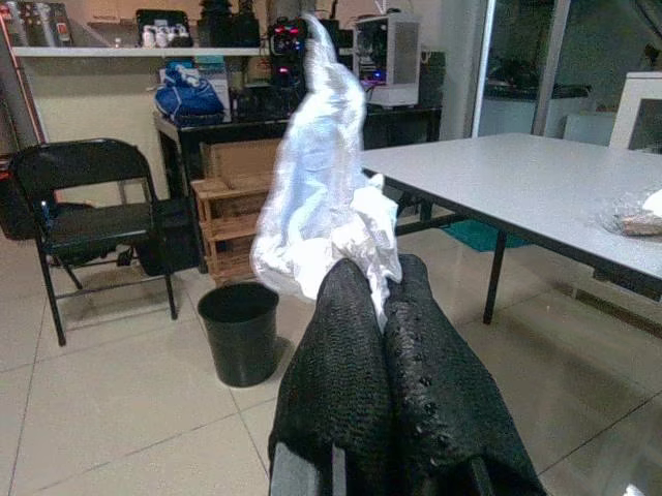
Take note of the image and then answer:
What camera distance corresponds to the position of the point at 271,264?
0.408 ft

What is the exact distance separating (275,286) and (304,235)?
0.02m

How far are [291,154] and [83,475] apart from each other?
1191 millimetres

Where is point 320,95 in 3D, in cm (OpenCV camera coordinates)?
(-0.4, -4.9, 13.5)

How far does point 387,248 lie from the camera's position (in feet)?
0.29

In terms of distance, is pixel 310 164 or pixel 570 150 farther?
pixel 570 150

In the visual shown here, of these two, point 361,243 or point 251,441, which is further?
point 251,441

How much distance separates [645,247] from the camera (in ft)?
1.77

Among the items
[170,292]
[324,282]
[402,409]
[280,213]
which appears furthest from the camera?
[170,292]

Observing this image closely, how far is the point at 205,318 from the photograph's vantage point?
1.16m

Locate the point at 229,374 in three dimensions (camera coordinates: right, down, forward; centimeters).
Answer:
(-31.0, 37.7, 123.6)

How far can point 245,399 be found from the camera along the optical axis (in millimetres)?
1212

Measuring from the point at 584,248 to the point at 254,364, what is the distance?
0.94 metres

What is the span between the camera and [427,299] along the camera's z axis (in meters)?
0.08

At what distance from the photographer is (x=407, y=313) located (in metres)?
0.07

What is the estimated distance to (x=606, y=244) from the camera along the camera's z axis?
0.55 metres

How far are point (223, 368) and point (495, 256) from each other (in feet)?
3.14

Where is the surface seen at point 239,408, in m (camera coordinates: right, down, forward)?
(-0.267, 0.457, 1.179)

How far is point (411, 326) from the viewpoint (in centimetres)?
6.9

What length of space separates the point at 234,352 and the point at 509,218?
845mm

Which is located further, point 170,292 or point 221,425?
point 170,292

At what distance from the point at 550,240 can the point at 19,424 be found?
4.523 ft

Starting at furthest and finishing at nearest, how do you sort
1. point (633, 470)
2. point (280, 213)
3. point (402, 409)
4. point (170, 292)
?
point (170, 292) → point (633, 470) → point (280, 213) → point (402, 409)
